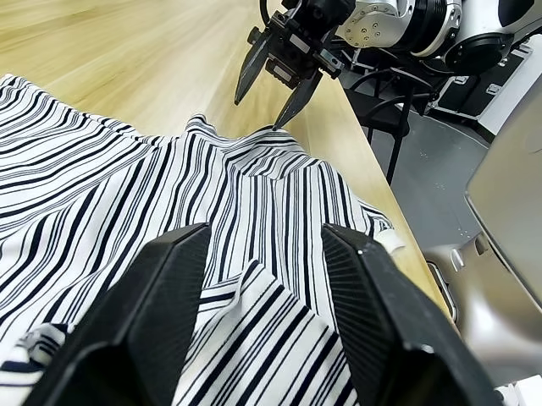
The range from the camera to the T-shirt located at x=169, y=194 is 20.2 cm.
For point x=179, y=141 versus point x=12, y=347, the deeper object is point x=179, y=141.
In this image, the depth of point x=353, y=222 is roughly 22.3 cm.
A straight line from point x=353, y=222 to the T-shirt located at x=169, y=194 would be 15.5 cm long.
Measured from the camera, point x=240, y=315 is 14.9 cm away.
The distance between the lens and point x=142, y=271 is 6.3 cm.
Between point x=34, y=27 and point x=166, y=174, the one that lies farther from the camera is point x=34, y=27.
